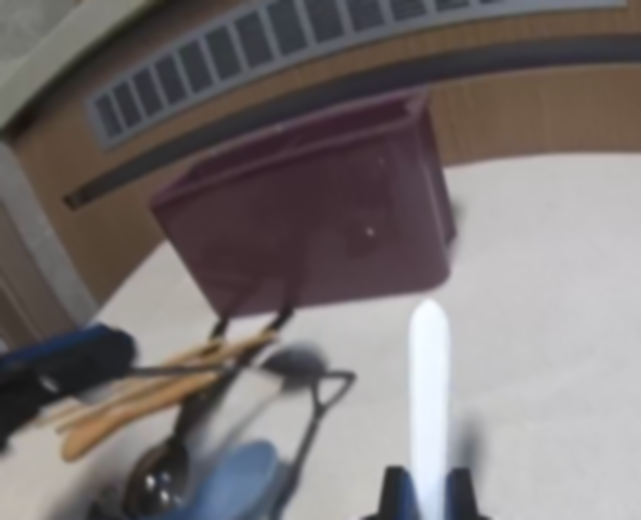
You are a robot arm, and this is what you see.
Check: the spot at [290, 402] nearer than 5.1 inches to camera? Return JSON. {"result": false}
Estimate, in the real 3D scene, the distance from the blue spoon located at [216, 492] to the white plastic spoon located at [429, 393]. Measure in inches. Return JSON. {"result_in": 5.2}
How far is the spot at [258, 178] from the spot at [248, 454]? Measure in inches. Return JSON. {"result_in": 5.8}
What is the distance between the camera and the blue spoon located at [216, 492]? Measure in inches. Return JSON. {"result_in": 7.6}
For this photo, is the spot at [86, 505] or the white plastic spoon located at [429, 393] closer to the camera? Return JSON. {"result": "white plastic spoon located at [429, 393]"}
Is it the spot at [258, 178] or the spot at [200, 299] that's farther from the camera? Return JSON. {"result": "spot at [200, 299]"}
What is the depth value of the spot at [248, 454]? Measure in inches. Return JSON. {"result_in": 7.7}
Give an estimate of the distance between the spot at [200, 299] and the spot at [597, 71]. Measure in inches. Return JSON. {"result_in": 15.2}
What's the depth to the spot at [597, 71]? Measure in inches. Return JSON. {"result_in": 12.8}
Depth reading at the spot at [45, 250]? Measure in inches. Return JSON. {"result_in": 25.9}
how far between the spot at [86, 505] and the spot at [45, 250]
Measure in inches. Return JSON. {"result_in": 21.5}
